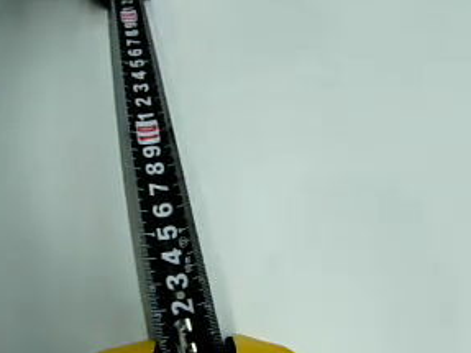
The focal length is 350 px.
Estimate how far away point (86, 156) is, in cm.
16.6
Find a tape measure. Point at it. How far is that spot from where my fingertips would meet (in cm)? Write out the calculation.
Where the fingertips would meet: at (205, 324), depth: about 12.5 cm
Tape measure: at (181, 312), depth: about 11.9 cm
Forward = object depth - fingertip depth = 11.9 - 12.5 = -0.6 cm
Right of the fingertips: about -0.9 cm
Down from the fingertips: about -0.8 cm
Straight-line distance = sqrt(forward^2 + right^2 + down^2) = sqrt((-0.6)^2 + (-0.9)^2 + (-0.8)^2) = 1.3 cm
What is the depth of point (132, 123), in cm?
16.7
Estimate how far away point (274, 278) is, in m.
0.133
